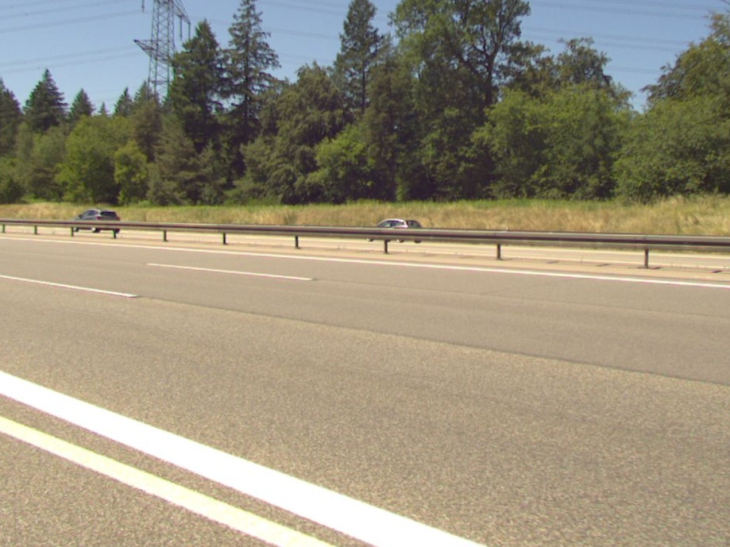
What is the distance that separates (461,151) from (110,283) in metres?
63.5

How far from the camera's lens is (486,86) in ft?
253

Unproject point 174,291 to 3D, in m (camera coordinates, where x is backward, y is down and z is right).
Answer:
(-13.47, 0.29, -3.21)

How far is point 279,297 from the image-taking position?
12361 millimetres

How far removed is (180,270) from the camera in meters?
17.7

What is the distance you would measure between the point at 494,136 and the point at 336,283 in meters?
60.7

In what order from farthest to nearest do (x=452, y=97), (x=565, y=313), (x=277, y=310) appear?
(x=452, y=97), (x=277, y=310), (x=565, y=313)

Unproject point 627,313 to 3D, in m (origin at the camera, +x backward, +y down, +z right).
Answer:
(-10.16, 0.49, 3.34)

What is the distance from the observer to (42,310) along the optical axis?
36.1 ft

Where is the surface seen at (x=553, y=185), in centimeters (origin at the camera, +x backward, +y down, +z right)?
(-6815, -747, 1633)

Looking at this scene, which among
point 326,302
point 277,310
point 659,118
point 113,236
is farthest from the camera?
point 659,118

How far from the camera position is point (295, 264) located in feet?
62.6

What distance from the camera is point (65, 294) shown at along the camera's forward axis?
13270 mm

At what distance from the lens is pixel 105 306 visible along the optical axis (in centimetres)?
1151

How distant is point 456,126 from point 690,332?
6914cm

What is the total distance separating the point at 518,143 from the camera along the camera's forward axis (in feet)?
231

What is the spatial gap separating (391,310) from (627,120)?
215 ft

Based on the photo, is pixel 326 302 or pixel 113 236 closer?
pixel 326 302

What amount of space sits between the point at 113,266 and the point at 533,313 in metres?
12.0

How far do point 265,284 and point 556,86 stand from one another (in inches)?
2594

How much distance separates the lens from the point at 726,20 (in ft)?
254

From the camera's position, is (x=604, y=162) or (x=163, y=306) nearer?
(x=163, y=306)

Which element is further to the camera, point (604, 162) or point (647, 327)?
point (604, 162)
